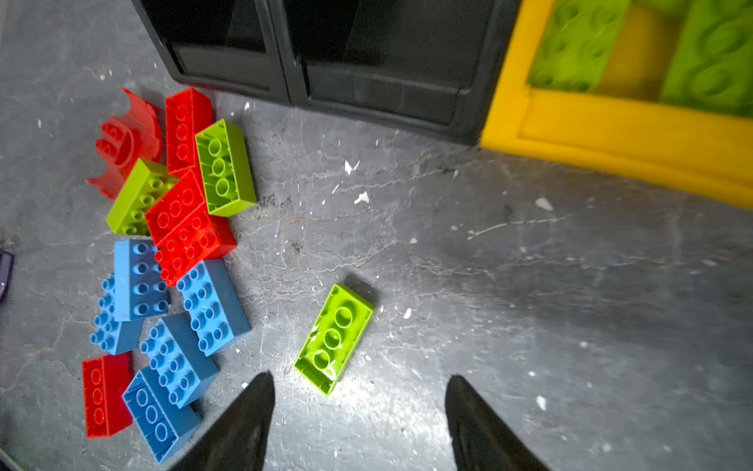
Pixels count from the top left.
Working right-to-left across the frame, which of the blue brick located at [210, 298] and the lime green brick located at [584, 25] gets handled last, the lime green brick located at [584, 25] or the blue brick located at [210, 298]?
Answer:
the blue brick
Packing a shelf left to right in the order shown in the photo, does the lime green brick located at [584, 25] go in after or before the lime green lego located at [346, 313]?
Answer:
after
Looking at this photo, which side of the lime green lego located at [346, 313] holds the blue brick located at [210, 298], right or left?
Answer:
left
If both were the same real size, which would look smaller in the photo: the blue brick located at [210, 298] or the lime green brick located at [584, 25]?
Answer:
the blue brick
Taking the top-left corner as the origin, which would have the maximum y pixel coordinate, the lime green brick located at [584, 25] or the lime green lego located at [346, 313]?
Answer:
the lime green lego
